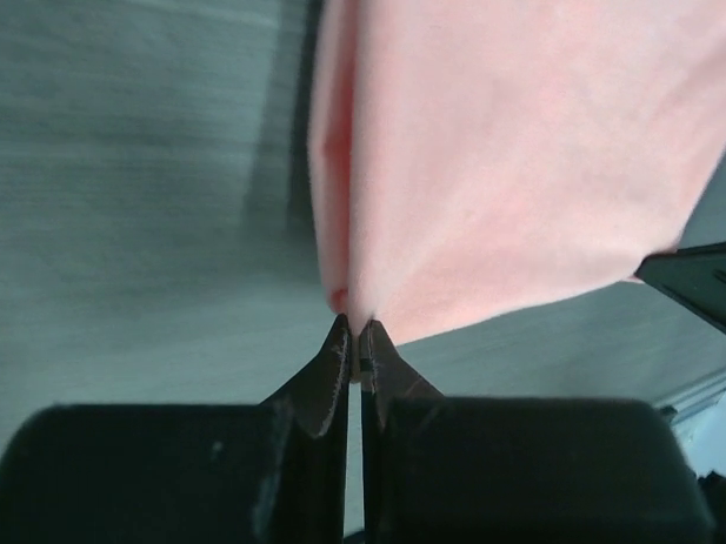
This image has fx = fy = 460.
> So how much further back is the point at (519, 289) than the point at pixel (521, 150), then?
0.028 m
> Depth to the point at (261, 115), please.
0.134 m
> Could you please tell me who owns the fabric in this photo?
I'm sorry, but the photo can't show who owns the fabric.
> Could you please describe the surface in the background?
A grey-green surface with faint streaks
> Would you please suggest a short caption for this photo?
Black gripper pinching a pink cloth
